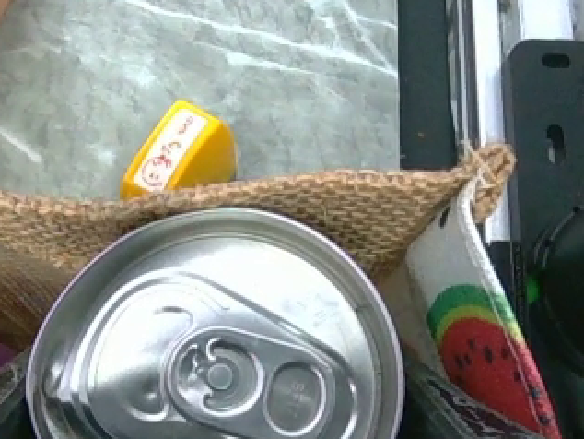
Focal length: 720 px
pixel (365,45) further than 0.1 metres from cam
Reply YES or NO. YES
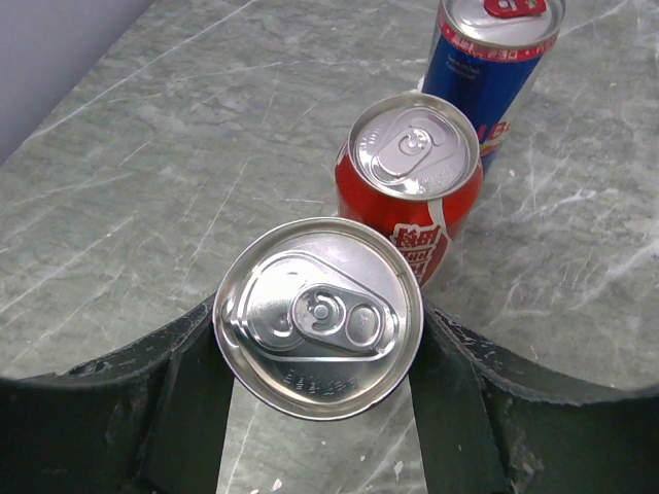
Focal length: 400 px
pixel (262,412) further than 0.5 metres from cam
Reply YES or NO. NO
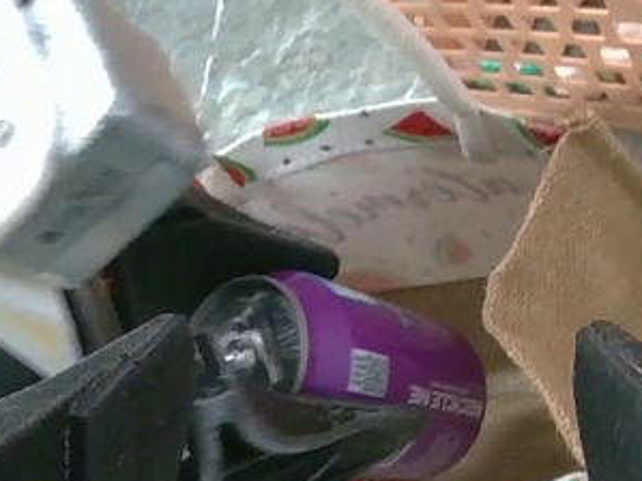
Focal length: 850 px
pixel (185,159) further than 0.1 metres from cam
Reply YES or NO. YES
